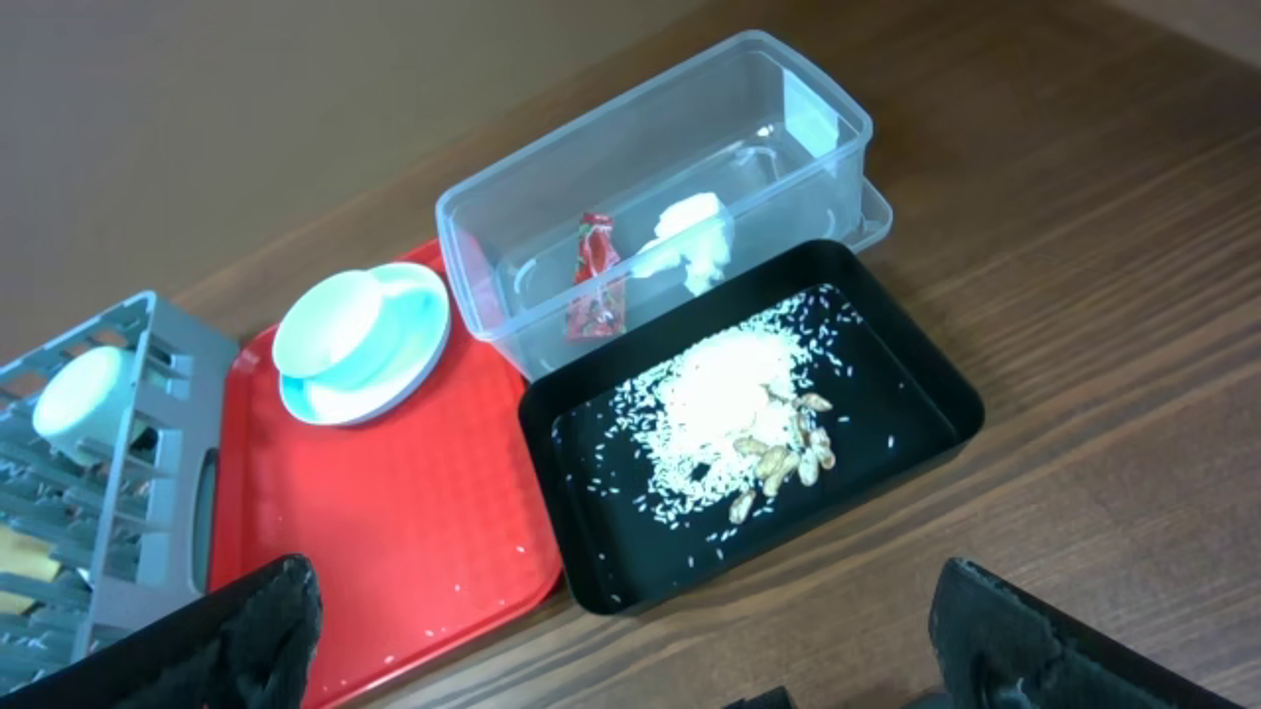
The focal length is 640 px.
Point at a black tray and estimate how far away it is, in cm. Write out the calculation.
Pixel: (903, 396)
Endpoints: (550, 518), (918, 329)
Size in pixels = √((918 - 550)² + (518 - 329)²) = 414 px
Actual size ≈ 27.0 cm
Distance from the camera = focal length × actual size / size in pixels = 640 × 27.0 / 414 = 41.7 cm
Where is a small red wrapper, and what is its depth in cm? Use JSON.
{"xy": [597, 312], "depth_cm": 45.9}
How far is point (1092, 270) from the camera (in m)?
0.425
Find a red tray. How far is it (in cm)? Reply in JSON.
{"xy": [400, 499], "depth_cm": 50.8}
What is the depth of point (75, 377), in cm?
59.5
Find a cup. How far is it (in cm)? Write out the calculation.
Pixel: (335, 343)
Endpoints: (296, 377), (383, 289)
Size in pixels = √((383 - 296)² + (377 - 289)²) = 124 px
Actual size ≈ 10.6 cm
Distance from the camera = focal length × actual size / size in pixels = 640 × 10.6 / 124 = 54.7 cm
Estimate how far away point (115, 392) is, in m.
0.570
